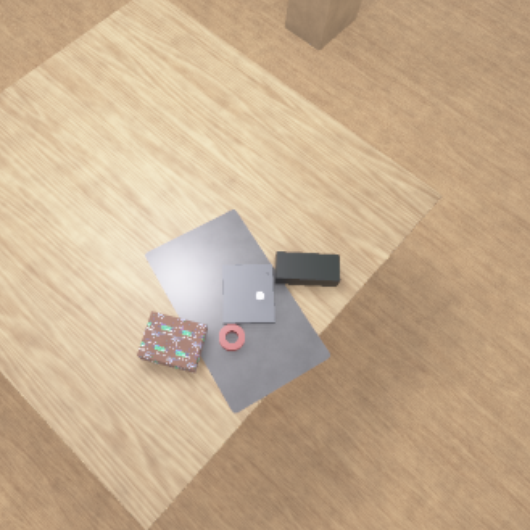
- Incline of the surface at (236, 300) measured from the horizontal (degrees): 0 deg
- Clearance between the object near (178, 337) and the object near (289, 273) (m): 0.21 meters
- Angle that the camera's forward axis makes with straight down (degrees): 24 deg
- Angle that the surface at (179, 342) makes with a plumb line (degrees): 90 deg
